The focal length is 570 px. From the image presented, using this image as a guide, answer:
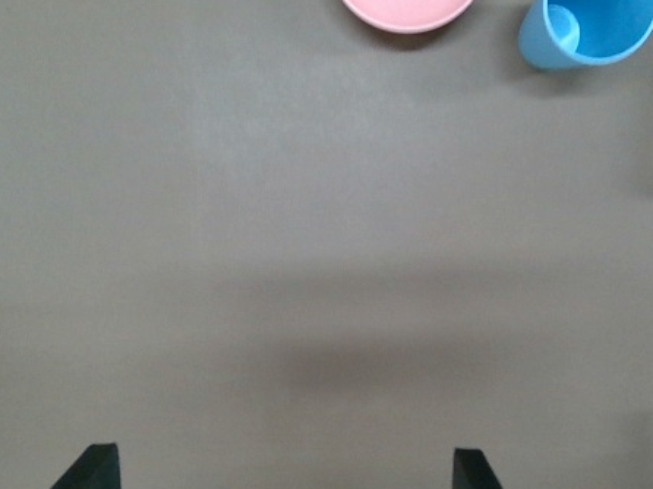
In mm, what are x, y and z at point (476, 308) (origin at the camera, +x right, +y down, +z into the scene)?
(145, 62, 546)

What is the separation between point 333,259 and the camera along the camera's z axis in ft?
1.783

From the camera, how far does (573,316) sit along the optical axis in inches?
21.44

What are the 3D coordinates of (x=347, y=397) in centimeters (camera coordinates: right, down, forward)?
(2.1, 15.2, 56.1)

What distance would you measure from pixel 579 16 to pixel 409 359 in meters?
0.349

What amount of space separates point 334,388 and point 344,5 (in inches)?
14.27

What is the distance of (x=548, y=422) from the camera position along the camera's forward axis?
1.833ft

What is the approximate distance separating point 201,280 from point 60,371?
0.173 metres

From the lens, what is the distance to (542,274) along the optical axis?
1.773 ft

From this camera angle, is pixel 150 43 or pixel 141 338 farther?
pixel 141 338

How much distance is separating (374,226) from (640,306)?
0.270m

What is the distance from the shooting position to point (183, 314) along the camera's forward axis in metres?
0.554

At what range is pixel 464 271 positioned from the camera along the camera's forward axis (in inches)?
21.33

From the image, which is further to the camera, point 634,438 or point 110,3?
point 634,438

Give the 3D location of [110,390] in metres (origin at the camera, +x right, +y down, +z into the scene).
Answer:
(-0.217, 0.147, 0.566)

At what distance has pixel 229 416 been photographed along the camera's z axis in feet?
1.858

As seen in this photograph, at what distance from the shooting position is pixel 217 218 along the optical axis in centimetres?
54.1

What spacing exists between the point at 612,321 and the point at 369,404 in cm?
25.0

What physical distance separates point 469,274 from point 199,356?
27.5cm

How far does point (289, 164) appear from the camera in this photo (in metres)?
0.533
